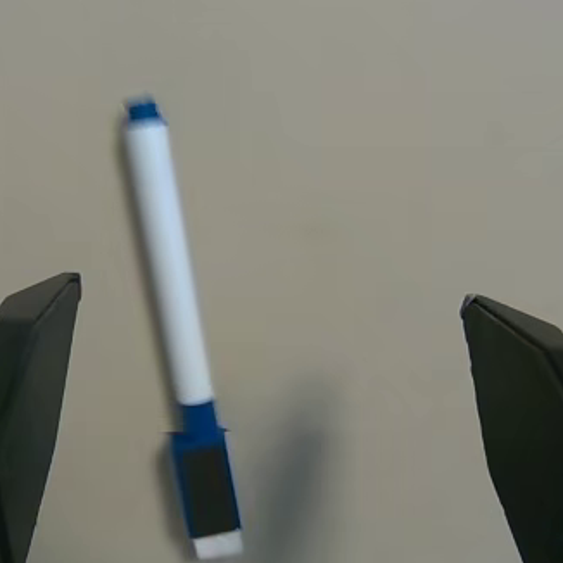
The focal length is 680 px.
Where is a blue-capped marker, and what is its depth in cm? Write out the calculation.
Location: (201, 460)
Opposite edges: (137, 100), (218, 556)
Size in pixels = √((218 − 137)² + (556 − 100)²) = 463 px
Real size ≈ 11.7 cm
Depth = focal length × real size / size in pixels = 680 × 11.7 / 463 = 17.2 cm
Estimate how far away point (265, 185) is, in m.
0.17
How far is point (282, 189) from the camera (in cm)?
16.9
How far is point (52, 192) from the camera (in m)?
0.17
